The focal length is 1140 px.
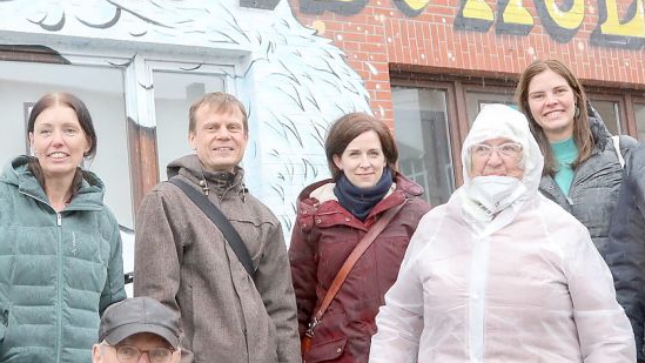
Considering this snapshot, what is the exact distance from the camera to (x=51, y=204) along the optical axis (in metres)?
4.06

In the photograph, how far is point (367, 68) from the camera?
8.01 metres

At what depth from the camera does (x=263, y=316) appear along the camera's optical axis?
4265 mm

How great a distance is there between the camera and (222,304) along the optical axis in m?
4.18

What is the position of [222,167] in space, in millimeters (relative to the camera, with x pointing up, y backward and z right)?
(54, -4351, -383)

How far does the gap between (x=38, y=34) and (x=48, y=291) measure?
11.0 feet

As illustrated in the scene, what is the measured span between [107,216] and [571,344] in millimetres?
1772

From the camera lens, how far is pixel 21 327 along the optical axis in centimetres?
388

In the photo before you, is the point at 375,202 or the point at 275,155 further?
the point at 275,155

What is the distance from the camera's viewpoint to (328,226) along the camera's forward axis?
4.48 metres

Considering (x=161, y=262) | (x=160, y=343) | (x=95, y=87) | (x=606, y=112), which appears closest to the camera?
(x=160, y=343)

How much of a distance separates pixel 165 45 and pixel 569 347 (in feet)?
14.4

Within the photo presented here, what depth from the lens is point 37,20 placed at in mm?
6905

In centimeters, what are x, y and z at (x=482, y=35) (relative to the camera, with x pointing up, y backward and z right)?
(109, -858, 120)

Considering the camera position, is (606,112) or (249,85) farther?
(606,112)

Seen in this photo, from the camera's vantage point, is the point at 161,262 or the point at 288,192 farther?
the point at 288,192

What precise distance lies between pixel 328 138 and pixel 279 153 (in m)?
2.92

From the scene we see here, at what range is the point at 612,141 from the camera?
4.58 metres

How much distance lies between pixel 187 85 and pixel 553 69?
351 centimetres

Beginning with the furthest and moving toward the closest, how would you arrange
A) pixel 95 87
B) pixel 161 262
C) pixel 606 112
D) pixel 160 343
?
1. pixel 606 112
2. pixel 95 87
3. pixel 161 262
4. pixel 160 343

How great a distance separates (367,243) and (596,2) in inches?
213

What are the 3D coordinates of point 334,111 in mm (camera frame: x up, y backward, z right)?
(484, -7826, 80)

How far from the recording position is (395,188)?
457 centimetres
